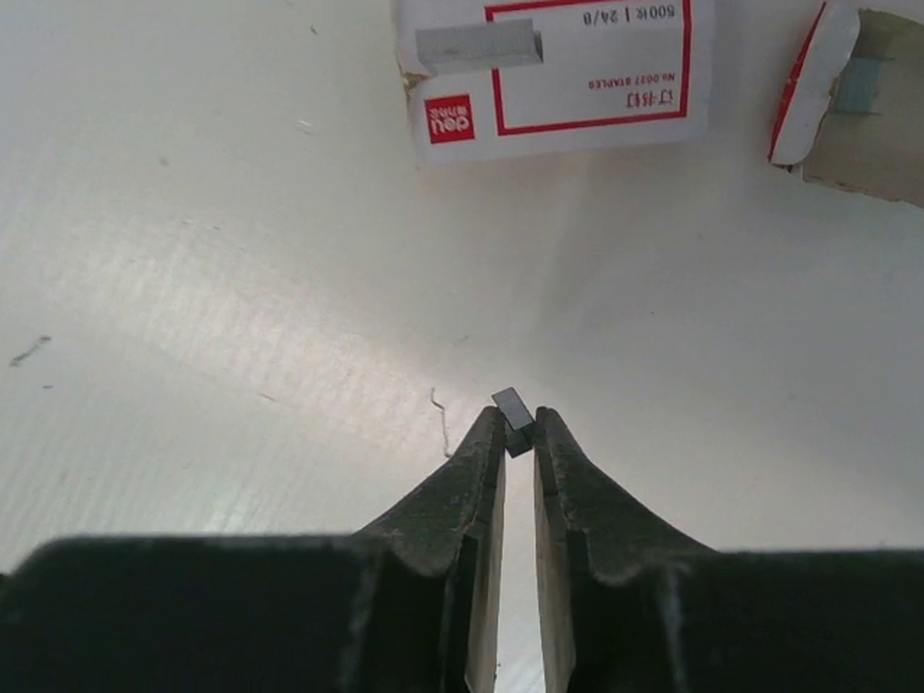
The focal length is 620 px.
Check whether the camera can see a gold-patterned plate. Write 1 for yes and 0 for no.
0

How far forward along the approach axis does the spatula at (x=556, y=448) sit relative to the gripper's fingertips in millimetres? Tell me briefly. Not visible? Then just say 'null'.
null

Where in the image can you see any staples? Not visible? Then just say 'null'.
(x=555, y=74)

